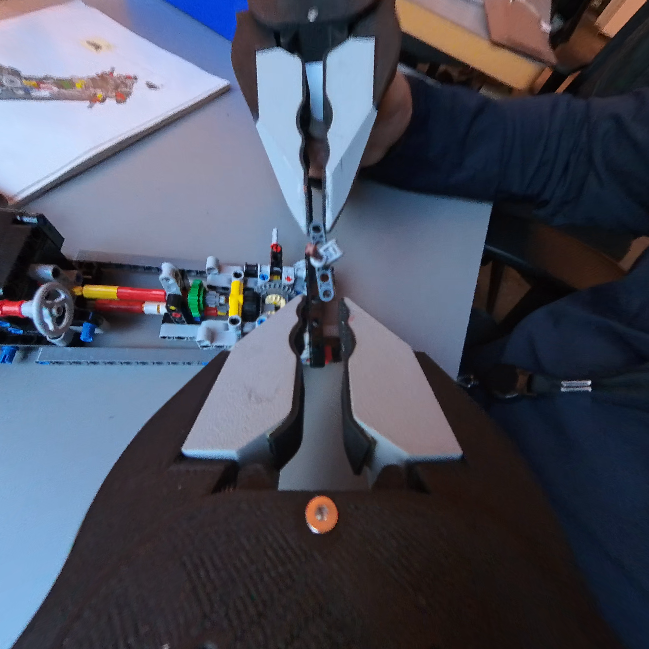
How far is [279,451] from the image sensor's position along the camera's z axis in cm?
7.1

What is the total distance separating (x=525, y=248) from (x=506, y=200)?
6.7 centimetres

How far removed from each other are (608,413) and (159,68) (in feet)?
1.660

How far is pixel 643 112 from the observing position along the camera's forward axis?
0.243 metres

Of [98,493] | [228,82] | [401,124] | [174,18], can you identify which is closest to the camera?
[98,493]

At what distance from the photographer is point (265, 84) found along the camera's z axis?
0.143 m

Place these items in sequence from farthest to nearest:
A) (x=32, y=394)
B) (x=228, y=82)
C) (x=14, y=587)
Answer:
1. (x=228, y=82)
2. (x=32, y=394)
3. (x=14, y=587)

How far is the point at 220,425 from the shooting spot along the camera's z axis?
70 mm

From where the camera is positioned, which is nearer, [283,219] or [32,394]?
[32,394]

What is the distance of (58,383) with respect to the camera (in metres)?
0.147

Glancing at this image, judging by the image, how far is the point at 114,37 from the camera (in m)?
0.303

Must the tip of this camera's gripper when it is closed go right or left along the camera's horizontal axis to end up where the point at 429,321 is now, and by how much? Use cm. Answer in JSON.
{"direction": "right", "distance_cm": 8.8}

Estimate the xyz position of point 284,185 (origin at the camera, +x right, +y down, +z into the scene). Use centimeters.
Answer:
(-2.0, -7.1, 13.9)

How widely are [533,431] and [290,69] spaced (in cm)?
27.4

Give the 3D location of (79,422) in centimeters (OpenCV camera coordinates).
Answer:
(-12.7, 5.0, 14.1)

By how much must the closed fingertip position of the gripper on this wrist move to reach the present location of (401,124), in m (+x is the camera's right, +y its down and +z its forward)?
(0.063, -0.148, 0.069)

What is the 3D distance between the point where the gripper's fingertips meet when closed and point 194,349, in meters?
0.085

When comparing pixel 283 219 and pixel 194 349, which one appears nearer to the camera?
pixel 194 349

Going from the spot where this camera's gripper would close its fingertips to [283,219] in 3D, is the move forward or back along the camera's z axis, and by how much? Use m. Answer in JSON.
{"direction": "forward", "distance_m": 0.089}

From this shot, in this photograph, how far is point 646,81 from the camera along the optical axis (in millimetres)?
702

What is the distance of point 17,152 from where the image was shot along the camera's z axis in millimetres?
203

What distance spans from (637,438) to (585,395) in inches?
1.26

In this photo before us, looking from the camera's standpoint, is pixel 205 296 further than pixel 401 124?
No

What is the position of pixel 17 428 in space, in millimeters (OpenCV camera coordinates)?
(-151, 51, 134)

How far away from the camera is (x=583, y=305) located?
0.771ft

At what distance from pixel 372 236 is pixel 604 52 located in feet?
3.971

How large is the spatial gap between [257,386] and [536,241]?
0.424m
